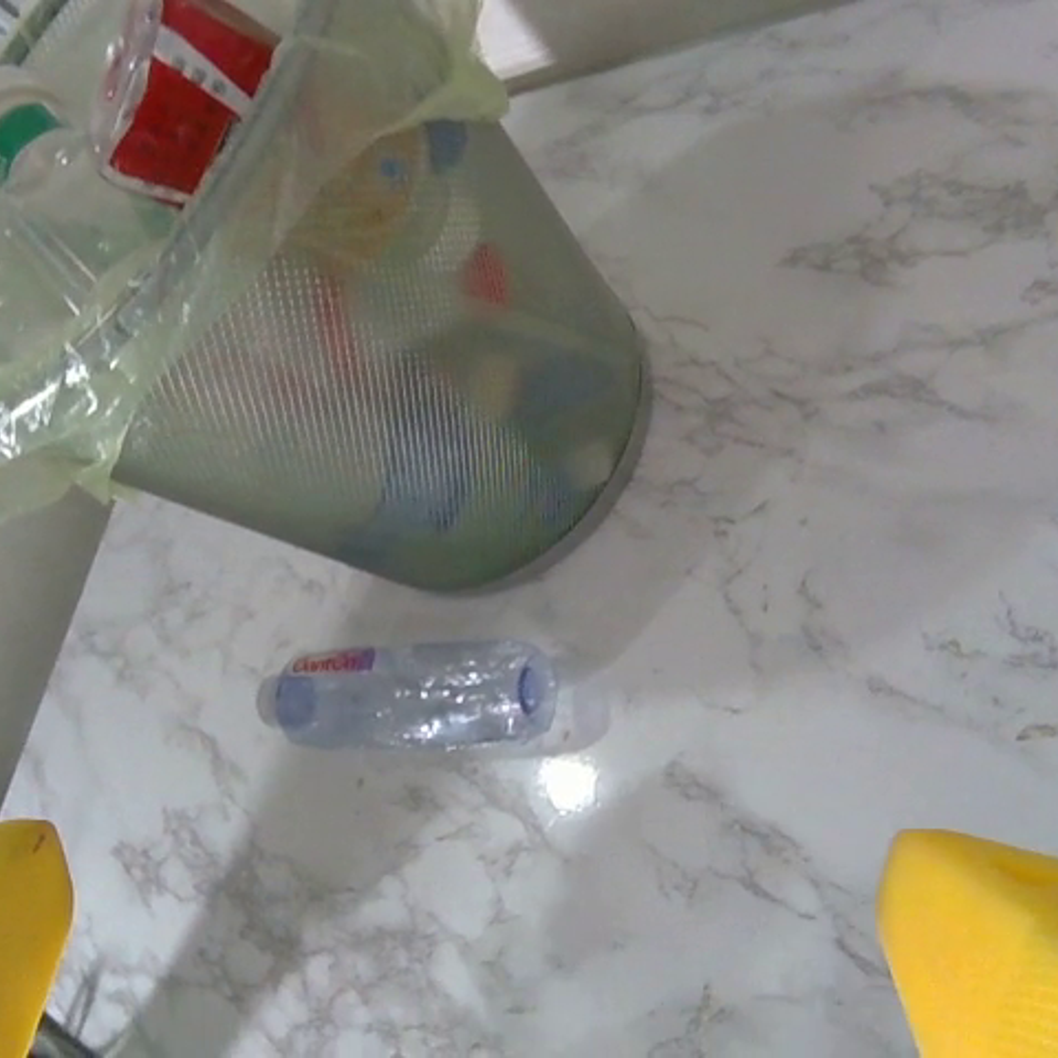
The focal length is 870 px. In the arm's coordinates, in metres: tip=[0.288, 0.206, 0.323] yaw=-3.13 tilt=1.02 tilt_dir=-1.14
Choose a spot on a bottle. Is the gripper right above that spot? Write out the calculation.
Bottle: at (433, 695)
Where the gripper would land: (931, 936)
Offset right in the image ~ -0.201 m
Offset up in the image ~ 0.113 m
Image right, in the arm's axes = (cos(yaw), sin(yaw)) = (cos(-3.13), sin(-3.13)) = (-1.000, -0.012)
Image up, in the arm's axes = (-sin(yaw), cos(yaw)) = (0.012, -1.000)
Move = offset right * image right + offset up * image up = -0.201 * (-1.000, -0.012) + 0.113 * (0.012, -1.000) = (0.202, -0.111) m
New position = tip + move = (0.288, 0.206) + (0.202, -0.111) = (0.490, 0.095) m
Distance to move = sqrt(0.202**2 + (-0.111)**2) = 0.230 m
Lined up (within 0.02 m)? 0.230 >= 0.02, so no
